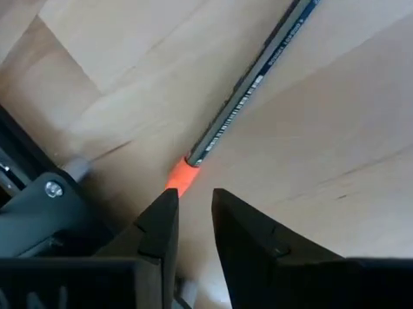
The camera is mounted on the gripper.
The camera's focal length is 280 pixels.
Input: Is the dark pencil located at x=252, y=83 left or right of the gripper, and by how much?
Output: right 2.5 centimetres
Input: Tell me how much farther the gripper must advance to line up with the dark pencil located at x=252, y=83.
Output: 2.5 centimetres
